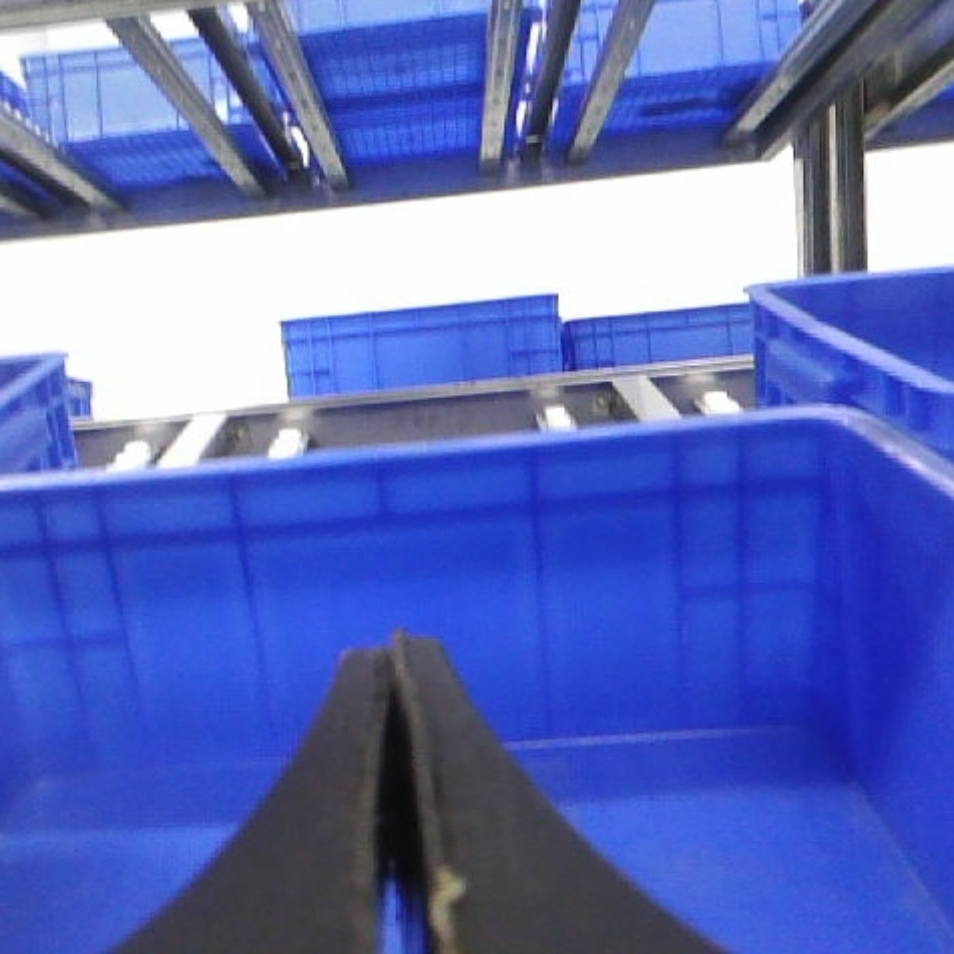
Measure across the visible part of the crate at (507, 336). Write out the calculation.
Actual size ≈ 41.7 cm
Opposite edges: (287, 360), (558, 332)
Apparent size = √((558 − 287)² + (360 − 332)²) = 272 px
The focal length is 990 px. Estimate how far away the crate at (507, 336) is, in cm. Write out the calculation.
Distance = focal length × actual size ÷ apparent size = 990 × 41.7 ÷ 272 = 151.8 cm
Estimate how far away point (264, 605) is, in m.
0.477
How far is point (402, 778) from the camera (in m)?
0.092
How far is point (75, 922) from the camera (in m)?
0.417
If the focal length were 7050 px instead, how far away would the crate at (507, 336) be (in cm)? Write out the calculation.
Distance = focal length × actual size ÷ apparent size = 7050 × 41.7 ÷ 272 = 1080.8 cm
